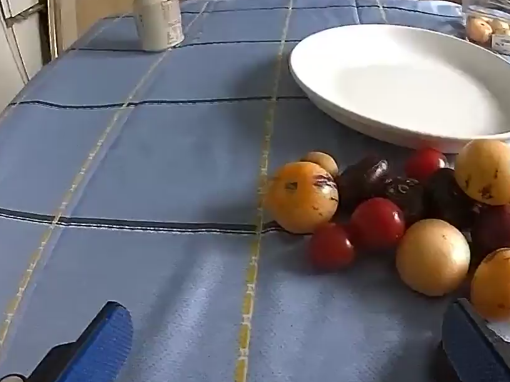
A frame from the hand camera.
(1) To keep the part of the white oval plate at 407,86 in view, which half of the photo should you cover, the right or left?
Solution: Left
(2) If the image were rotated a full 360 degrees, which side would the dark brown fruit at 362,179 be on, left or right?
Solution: Right
